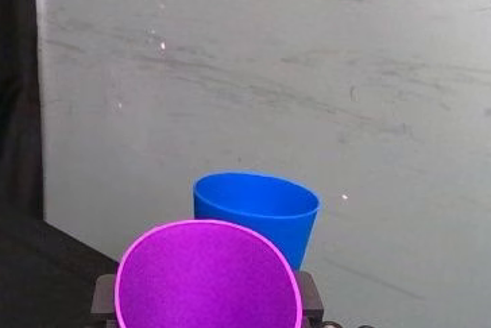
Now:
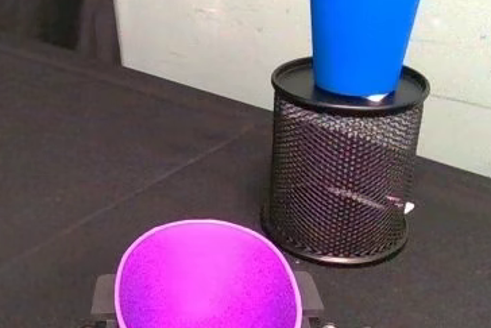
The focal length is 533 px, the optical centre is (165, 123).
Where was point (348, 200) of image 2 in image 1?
out of view
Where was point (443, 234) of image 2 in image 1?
out of view
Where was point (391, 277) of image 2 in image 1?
out of view
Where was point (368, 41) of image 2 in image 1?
hidden
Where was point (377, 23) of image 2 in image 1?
hidden
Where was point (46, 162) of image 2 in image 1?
out of view
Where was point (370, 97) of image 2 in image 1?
out of view
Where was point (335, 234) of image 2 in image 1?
out of view
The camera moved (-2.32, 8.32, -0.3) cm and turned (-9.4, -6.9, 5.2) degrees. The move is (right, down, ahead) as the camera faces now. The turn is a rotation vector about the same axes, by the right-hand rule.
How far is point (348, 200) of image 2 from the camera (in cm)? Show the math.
In image 1: out of view, so can't triangulate
Depth by eye: about 28.7 cm
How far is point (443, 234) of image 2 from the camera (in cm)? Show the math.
In image 1: out of view, so can't triangulate
Depth by eye: about 32.5 cm
